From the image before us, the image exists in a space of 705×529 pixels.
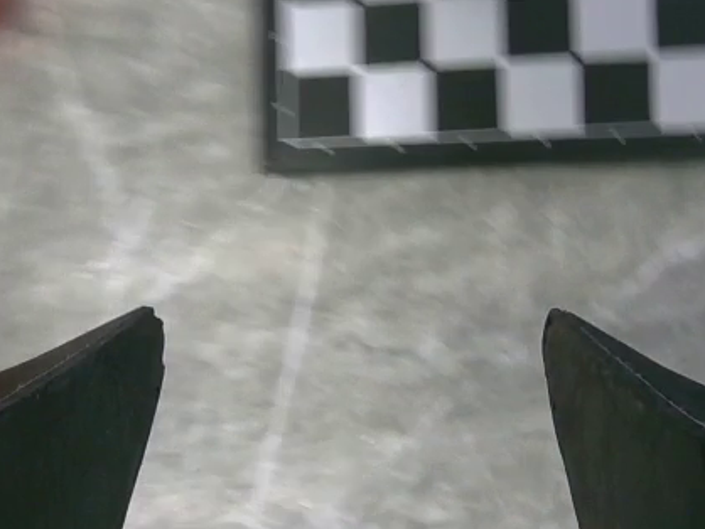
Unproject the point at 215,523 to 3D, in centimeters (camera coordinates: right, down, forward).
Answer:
(-7.3, 13.8, 35.8)

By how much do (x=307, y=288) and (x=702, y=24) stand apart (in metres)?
0.23

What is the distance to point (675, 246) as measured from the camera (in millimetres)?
325

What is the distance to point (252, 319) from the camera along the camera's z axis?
1.166ft

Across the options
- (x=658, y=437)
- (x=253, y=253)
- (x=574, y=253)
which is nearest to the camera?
(x=658, y=437)

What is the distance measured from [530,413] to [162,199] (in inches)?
8.84

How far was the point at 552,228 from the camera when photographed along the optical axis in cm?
33.3

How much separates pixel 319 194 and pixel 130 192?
105 millimetres

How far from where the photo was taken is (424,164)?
324mm

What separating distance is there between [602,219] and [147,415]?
259 millimetres

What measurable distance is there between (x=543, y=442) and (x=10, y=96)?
1.135ft

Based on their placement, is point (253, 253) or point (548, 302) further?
point (253, 253)

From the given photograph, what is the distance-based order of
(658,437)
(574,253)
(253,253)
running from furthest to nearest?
(253,253), (574,253), (658,437)

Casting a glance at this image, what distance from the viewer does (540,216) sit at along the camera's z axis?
33.4cm

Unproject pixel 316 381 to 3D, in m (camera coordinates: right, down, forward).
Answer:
(-0.019, 0.061, 0.350)

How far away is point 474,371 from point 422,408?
33 mm

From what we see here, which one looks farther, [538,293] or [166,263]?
[166,263]

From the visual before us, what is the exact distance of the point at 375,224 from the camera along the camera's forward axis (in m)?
0.35

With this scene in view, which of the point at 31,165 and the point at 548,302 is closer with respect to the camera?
the point at 548,302

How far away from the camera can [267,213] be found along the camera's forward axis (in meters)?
0.35

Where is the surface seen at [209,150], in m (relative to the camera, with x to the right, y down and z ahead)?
(-0.077, -0.062, 0.359)

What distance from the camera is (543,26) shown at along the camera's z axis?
0.31m

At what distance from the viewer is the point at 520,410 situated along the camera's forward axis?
13.21 inches
